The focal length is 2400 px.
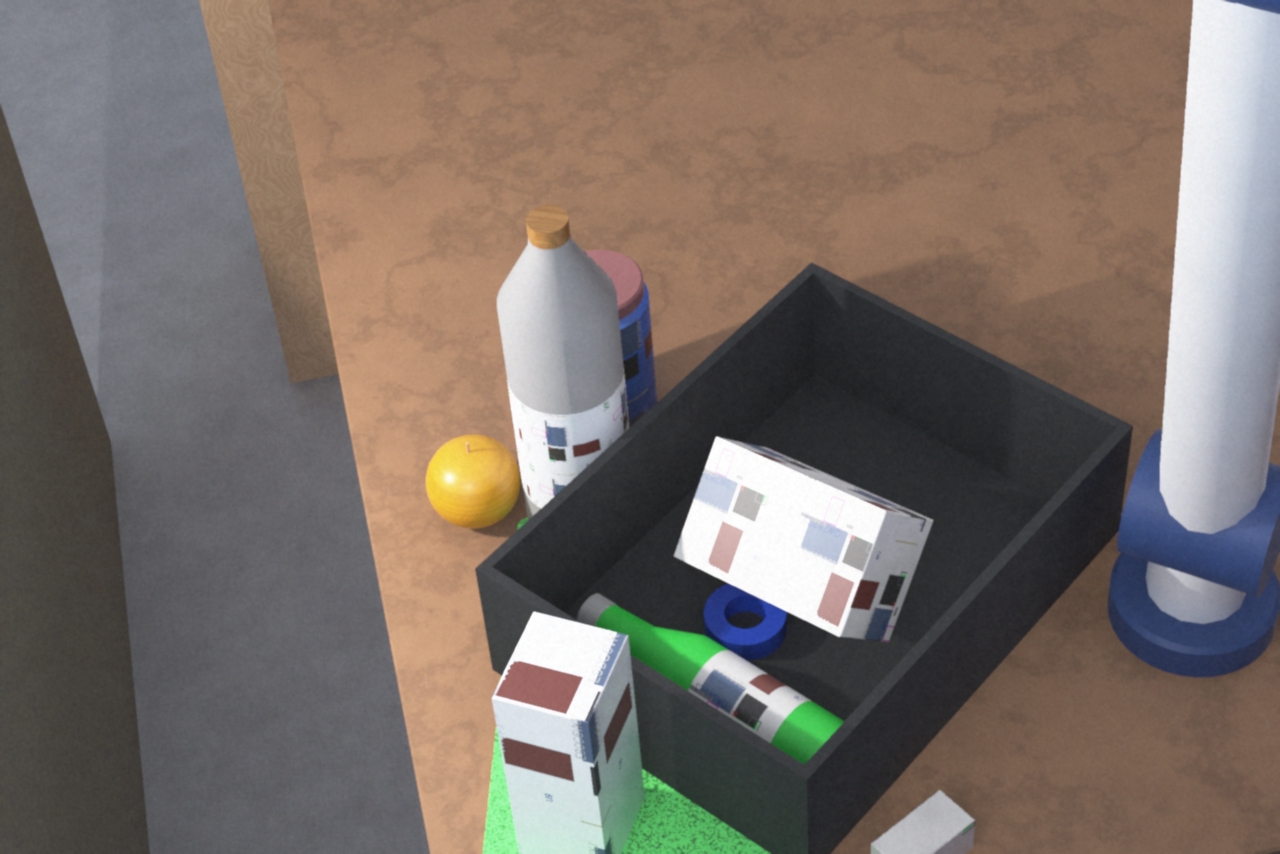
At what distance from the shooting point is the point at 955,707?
175.6 centimetres

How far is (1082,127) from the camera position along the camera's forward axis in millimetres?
2202

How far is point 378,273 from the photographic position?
2.125 m

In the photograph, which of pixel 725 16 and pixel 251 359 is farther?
pixel 251 359

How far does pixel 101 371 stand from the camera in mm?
3202

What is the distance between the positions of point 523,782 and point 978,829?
0.329 metres

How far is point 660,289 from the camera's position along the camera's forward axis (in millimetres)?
2089

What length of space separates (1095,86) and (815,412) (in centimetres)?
49.4

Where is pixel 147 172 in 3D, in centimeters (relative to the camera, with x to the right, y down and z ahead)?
(-71.4, -36.9, 347.7)

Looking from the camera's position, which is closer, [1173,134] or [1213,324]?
[1213,324]

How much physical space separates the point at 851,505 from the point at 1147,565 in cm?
25.0

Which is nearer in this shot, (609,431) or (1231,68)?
(1231,68)

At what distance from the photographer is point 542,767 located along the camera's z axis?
1601 millimetres

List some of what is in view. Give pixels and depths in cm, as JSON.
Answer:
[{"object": "box", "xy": [803, 540], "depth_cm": 173.7}]

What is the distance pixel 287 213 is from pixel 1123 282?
1.240 metres

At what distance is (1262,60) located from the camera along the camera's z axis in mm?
1278

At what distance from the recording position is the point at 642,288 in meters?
1.879

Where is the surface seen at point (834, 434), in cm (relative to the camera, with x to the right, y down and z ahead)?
(15.9, 0.6, 195.6)
